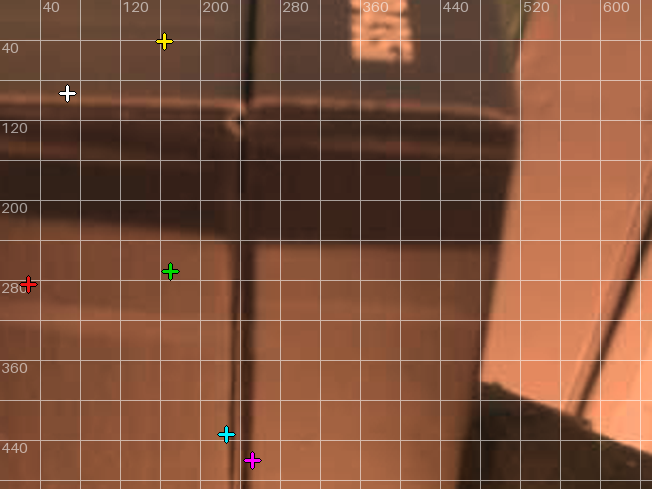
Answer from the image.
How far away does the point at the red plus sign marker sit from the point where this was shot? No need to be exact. about 10 cm
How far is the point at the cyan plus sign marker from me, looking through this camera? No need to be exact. about 11 cm
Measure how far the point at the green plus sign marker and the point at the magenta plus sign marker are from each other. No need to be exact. about 2 cm
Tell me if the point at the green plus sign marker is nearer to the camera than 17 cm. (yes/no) yes
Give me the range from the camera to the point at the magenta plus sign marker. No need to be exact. about 11 cm
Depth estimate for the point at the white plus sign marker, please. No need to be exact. about 9 cm
